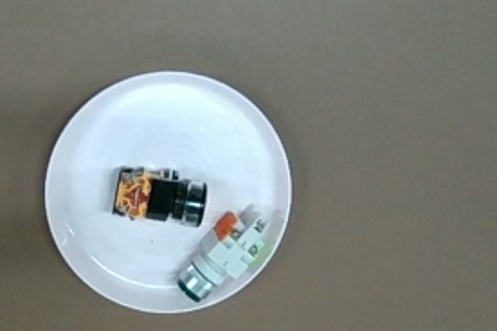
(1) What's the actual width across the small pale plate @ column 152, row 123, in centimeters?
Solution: I'd put it at 18.7 centimeters.
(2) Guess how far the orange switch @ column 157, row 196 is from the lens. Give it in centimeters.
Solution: I'd estimate 50.7 centimeters.
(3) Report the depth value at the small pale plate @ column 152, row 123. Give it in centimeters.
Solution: About 52.6 centimeters.
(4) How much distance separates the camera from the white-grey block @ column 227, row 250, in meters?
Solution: 0.510 meters, roughly.
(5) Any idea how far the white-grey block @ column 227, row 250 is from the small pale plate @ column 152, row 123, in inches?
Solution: Straight line: 4.3 inches.
